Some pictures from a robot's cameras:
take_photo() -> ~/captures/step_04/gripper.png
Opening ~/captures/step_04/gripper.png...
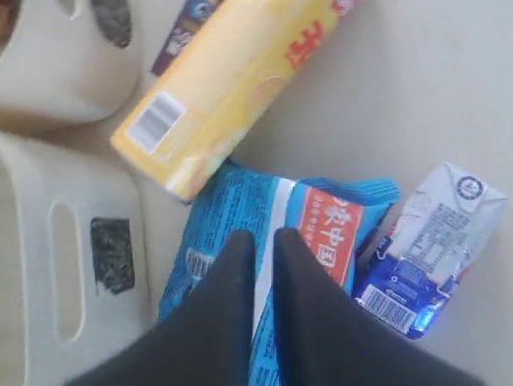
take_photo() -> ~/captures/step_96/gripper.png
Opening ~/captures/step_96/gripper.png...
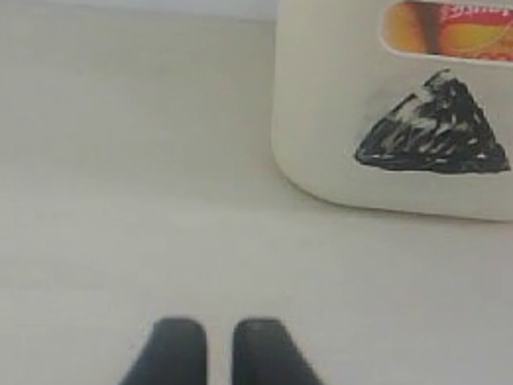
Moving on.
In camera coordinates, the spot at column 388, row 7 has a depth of 41.8 centimeters.
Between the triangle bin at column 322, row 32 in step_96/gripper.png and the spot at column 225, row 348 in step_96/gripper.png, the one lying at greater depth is the triangle bin at column 322, row 32 in step_96/gripper.png.
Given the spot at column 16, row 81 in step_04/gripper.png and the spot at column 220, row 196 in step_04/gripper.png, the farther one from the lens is the spot at column 220, row 196 in step_04/gripper.png.
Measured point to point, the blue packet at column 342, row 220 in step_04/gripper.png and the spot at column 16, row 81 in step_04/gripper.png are 20.8 centimeters apart.
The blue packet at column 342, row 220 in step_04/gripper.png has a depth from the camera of 29.7 centimeters.
